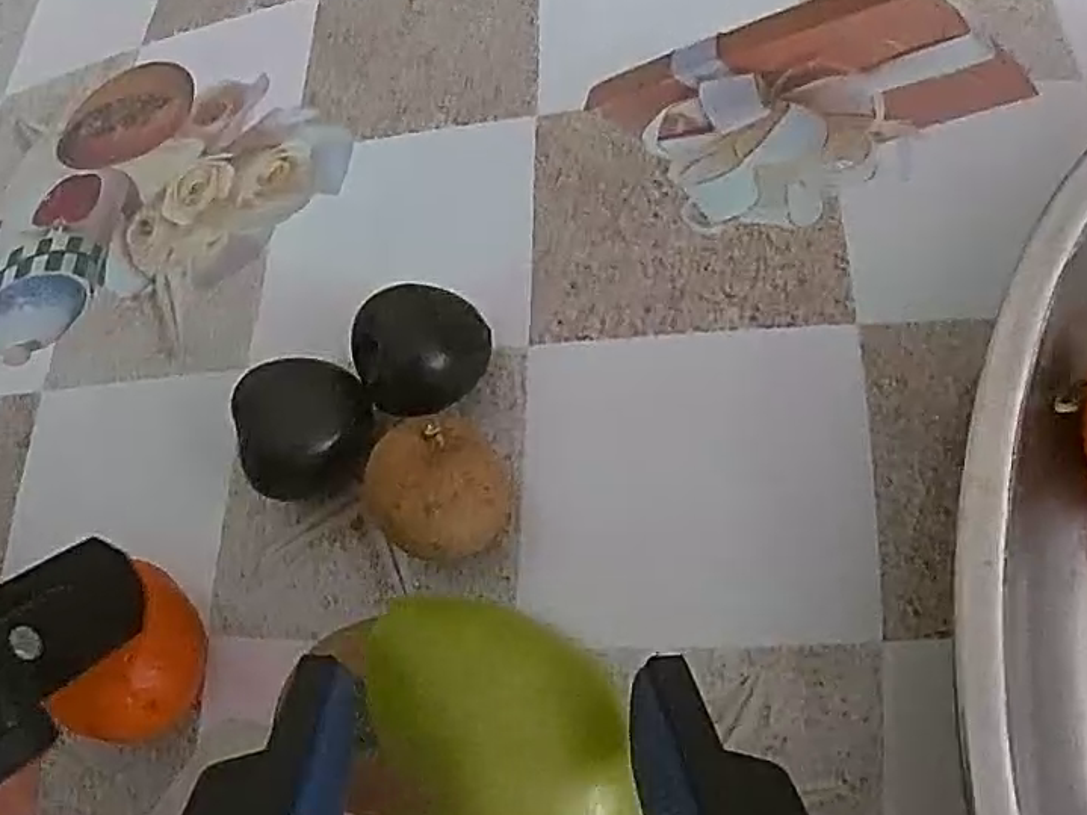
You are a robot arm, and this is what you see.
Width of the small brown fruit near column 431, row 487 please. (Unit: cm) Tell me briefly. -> Around 2.4 cm across.
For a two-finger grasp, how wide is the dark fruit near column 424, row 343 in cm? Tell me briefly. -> Best guess: 2.6 cm.
